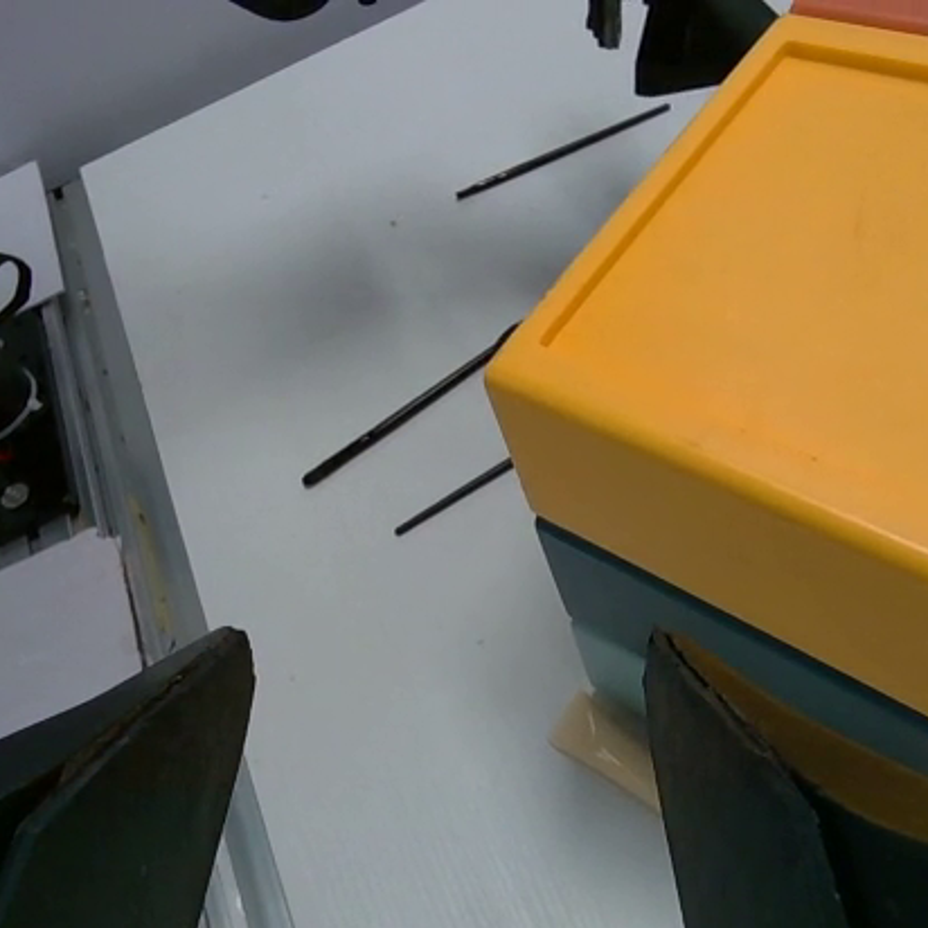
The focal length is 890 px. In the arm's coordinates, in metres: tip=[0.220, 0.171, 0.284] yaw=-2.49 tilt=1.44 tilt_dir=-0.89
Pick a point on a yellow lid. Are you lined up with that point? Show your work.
Yellow lid: at (868, 377)
Going straight down, the gripper lands at: (597, 918)
Offset right in the image: about 0.090 m
Offset up in the image: about 0.078 m
Image right, in the arm's axes = (cos(yaw), sin(yaw)) = (cos(-2.49), sin(-2.49)) = (-0.795, -0.606)
Image up, in the arm's axes = (-sin(yaw), cos(yaw)) = (0.606, -0.795)
Move = offset right * image right + offset up * image up = 0.090 * (-0.795, -0.606) + 0.078 * (0.606, -0.795) = (-0.024, -0.117) m
New position = tip + move = (0.220, 0.171) + (-0.024, -0.117) = (0.196, 0.054) m
Distance to move = sqrt((-0.024)^2 + (-0.117)^2) = 0.119 m
Lined up (within 0.02 m)? 0.119 >= 0.02, so no
